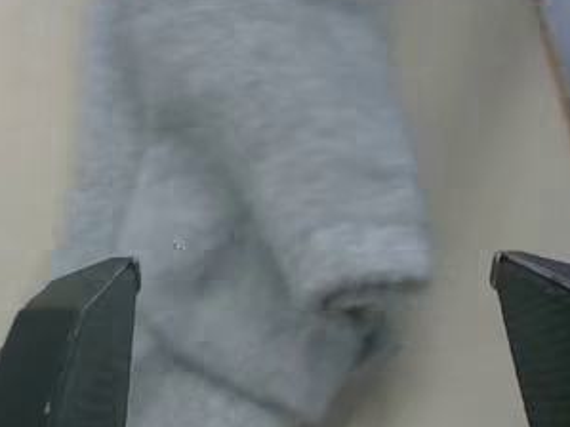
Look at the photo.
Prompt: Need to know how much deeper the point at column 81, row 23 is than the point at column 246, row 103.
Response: 4.6 cm

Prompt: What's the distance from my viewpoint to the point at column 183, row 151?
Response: 17.2 cm

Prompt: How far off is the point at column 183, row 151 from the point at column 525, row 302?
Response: 9.8 cm

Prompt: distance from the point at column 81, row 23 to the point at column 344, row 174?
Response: 10.0 cm

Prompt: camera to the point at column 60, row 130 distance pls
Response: 18.9 cm

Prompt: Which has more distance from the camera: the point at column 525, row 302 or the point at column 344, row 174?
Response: The point at column 344, row 174

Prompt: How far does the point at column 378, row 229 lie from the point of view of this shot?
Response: 14.1 cm

